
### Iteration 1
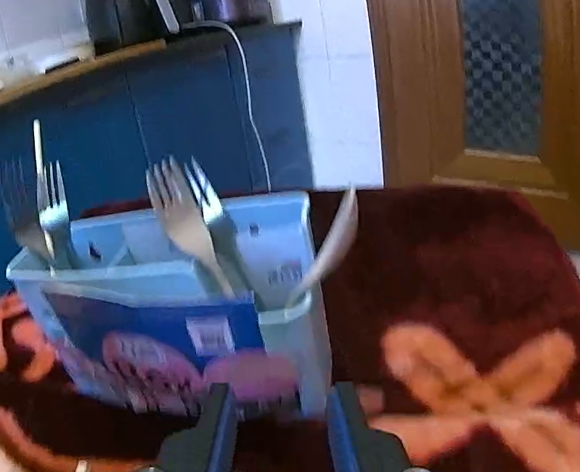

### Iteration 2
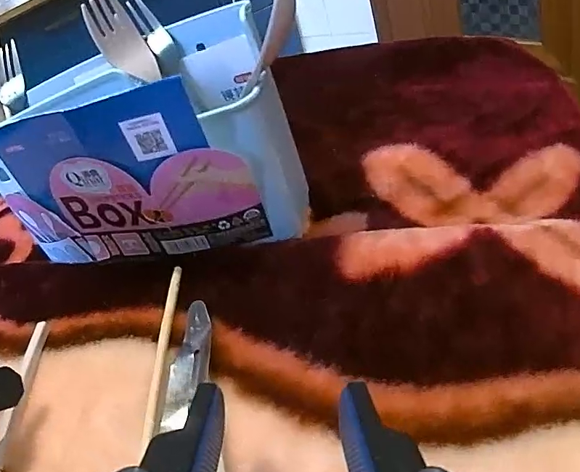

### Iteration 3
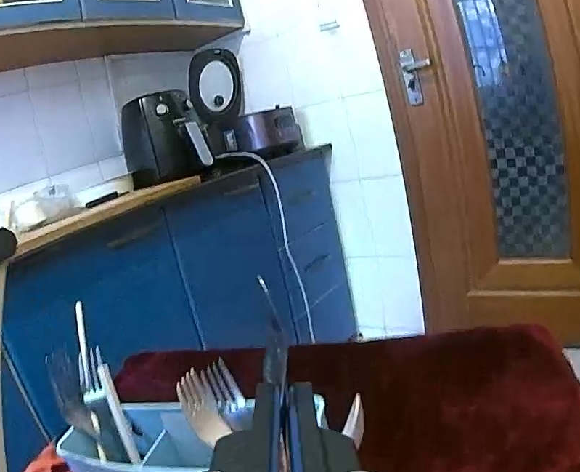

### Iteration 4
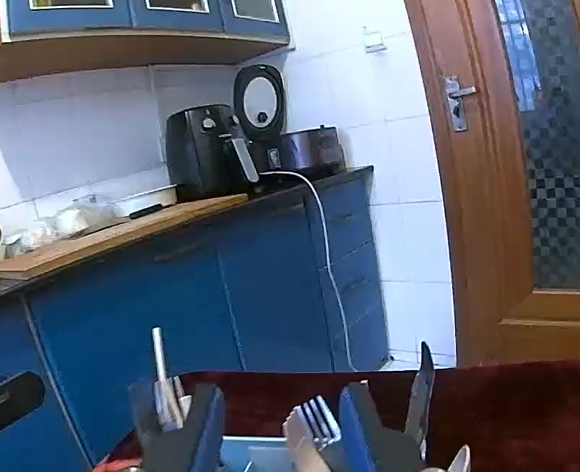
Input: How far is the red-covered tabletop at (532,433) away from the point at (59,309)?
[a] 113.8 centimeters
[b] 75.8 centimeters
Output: b
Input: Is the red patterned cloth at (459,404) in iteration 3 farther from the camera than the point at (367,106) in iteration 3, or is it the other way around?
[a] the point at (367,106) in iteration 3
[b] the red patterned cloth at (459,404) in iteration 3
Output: a
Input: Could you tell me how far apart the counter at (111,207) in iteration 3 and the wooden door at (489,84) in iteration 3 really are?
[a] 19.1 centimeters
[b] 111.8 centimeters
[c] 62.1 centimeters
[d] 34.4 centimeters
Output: b
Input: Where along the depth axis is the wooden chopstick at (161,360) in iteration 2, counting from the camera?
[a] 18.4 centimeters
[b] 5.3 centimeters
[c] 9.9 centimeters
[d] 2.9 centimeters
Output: a
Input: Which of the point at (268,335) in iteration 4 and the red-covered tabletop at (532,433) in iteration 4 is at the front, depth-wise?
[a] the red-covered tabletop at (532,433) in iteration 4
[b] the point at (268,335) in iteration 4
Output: a
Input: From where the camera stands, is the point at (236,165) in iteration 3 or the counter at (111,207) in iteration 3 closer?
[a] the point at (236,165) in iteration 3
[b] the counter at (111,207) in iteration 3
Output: b
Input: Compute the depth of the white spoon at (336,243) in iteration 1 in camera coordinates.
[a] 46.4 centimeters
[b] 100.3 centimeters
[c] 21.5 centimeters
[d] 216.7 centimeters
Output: c
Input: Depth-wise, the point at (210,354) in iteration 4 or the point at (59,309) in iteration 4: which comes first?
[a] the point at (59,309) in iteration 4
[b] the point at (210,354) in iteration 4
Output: a
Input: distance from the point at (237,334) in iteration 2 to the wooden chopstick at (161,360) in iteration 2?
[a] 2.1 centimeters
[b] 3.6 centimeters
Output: b
